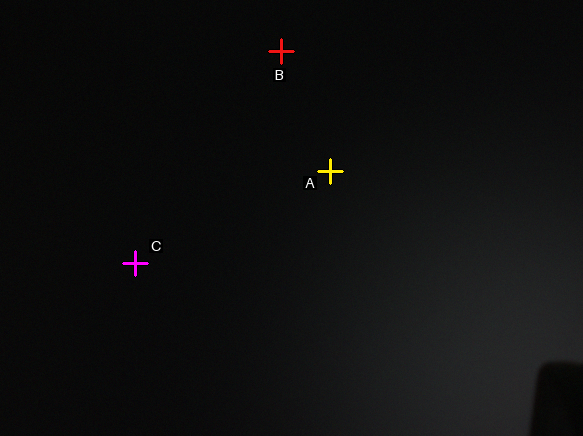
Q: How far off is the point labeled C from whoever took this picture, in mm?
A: 340 mm
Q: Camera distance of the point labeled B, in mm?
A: 374 mm
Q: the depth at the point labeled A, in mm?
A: 358 mm
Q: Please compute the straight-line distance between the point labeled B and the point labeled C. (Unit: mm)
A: 112 mm
